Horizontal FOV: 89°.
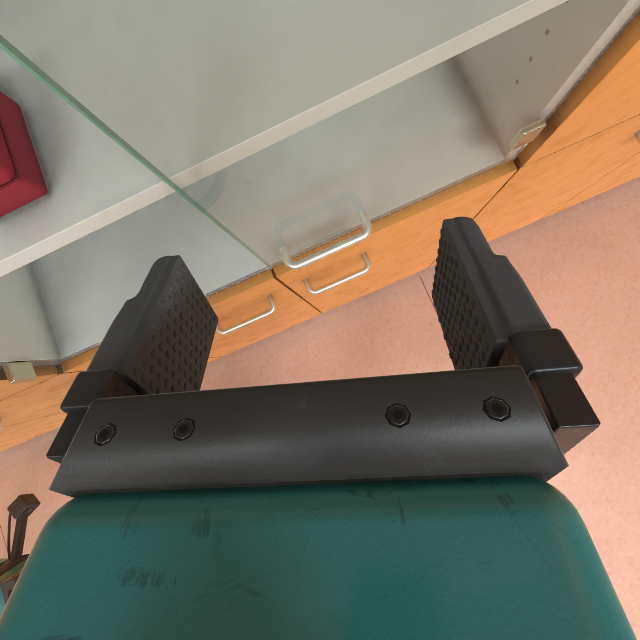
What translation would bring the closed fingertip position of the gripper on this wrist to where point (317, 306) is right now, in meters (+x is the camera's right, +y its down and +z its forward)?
(-0.005, -0.022, 0.834)

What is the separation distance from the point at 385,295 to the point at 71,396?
3.951 feet

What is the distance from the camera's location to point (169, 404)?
0.07 meters

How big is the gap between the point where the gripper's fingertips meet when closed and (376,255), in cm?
53.8

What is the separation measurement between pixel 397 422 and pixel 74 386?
0.08 meters

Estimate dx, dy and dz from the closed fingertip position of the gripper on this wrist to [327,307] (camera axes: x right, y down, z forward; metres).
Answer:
(0.027, -0.024, 0.938)

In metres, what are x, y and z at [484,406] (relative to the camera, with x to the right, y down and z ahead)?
(0.030, 0.016, 0.060)

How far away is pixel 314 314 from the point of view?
110.4 cm

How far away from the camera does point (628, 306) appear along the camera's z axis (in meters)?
1.14

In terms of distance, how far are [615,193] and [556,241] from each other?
26.3cm

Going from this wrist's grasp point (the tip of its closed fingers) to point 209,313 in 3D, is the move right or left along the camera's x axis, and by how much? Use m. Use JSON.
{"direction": "left", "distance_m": 0.045}

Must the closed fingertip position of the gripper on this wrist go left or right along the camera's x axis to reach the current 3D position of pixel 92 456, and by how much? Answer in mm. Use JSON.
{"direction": "left", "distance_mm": 44}

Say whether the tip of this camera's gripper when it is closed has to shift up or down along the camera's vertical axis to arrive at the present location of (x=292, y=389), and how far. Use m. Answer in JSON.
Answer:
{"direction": "down", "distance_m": 0.032}

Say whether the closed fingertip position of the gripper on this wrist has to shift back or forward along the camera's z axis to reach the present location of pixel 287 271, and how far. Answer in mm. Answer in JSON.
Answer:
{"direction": "forward", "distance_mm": 384}

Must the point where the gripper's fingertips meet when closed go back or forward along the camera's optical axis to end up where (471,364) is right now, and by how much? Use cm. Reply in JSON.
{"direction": "back", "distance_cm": 3.5}

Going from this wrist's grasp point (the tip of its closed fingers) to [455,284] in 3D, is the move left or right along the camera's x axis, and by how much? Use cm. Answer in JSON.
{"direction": "right", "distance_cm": 4.5}

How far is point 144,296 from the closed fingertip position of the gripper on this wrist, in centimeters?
6.1

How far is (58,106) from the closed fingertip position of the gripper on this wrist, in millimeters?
308

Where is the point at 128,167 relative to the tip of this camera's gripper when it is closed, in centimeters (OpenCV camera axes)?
(-15.2, -10.6, 13.2)

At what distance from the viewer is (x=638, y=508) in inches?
42.97
